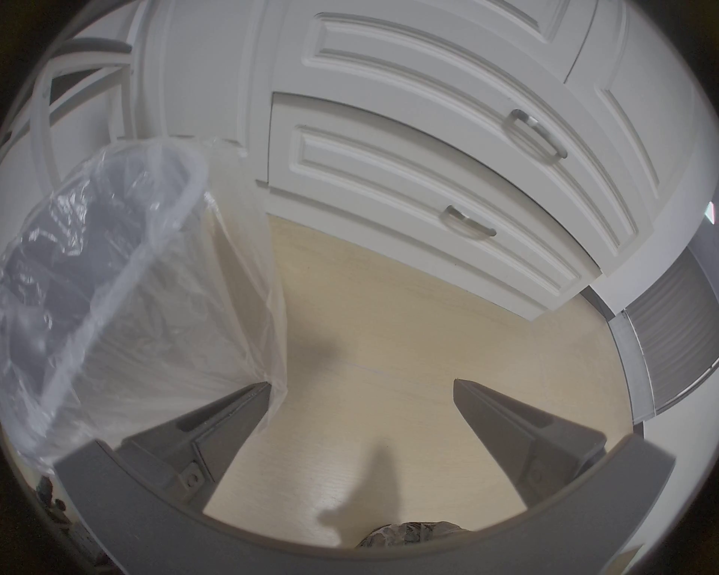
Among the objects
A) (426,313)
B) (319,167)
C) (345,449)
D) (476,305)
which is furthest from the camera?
(476,305)

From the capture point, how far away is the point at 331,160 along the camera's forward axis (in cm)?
29.6

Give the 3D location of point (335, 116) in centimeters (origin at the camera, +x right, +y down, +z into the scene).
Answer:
(-3.7, -26.4, 23.7)

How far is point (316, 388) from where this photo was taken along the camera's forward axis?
247 millimetres

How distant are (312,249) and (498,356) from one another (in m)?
0.472

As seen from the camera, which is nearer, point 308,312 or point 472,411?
point 472,411

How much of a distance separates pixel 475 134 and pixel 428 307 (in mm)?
317

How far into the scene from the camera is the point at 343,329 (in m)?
0.311

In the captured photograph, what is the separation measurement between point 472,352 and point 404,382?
6.91 inches

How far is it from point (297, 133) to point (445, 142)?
9.43 inches

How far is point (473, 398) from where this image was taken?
7.4 cm

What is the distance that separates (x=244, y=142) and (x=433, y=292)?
19.87 inches

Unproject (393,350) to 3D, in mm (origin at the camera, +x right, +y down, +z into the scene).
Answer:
(57, 105, 313)

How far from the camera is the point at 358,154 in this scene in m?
0.281

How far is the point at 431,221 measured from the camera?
34.1 centimetres

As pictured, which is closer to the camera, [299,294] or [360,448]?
[360,448]

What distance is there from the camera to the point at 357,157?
0.285m

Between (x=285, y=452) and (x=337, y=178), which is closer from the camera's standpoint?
(x=285, y=452)

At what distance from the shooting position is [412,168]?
277mm

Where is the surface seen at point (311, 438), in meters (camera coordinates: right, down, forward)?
(-0.062, 0.191, 0.205)

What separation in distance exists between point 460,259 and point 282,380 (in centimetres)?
39.7

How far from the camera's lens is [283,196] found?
14.82 inches

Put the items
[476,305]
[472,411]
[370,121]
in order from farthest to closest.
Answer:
[476,305] > [370,121] > [472,411]
